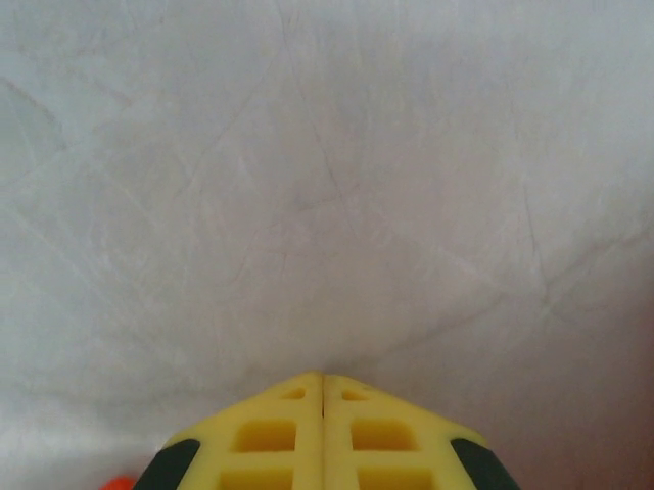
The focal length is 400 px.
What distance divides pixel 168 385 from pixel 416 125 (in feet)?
0.272

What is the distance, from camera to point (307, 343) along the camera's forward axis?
0.305 feet

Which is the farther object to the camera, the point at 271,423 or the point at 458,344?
the point at 458,344

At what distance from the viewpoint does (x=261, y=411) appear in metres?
0.073

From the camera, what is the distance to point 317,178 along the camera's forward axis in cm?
9.0

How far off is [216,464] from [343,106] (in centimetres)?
7.2

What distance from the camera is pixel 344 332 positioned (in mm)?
93

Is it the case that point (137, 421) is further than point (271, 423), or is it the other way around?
point (137, 421)

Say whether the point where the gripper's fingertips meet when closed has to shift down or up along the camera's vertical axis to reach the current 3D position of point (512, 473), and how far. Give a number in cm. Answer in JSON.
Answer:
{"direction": "down", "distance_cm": 1.9}

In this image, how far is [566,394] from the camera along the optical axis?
0.305ft

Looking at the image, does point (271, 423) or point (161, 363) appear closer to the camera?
point (271, 423)

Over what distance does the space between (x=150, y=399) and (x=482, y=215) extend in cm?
8.8

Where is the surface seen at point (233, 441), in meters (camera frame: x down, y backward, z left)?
(0.032, -0.065, 0.014)

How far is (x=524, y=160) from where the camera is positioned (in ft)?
0.290

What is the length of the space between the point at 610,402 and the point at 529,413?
0.062 ft

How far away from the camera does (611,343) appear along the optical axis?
0.301 feet

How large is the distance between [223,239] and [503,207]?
0.208 feet

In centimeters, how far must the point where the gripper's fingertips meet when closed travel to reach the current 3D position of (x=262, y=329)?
2.2

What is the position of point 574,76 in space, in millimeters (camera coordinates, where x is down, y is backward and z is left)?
(-37, -87, -55)

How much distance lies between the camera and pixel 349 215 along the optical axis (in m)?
0.090

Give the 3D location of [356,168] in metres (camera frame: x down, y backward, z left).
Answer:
(-0.017, -0.089, -0.008)

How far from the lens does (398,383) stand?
0.093 m

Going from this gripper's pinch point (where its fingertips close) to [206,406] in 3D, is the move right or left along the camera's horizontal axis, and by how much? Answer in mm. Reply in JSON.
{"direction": "left", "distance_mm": 28}

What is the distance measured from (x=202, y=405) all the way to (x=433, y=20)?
4.01 inches

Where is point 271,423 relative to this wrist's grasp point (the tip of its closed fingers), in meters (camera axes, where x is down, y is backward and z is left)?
(-0.004, 0.022, 0.010)
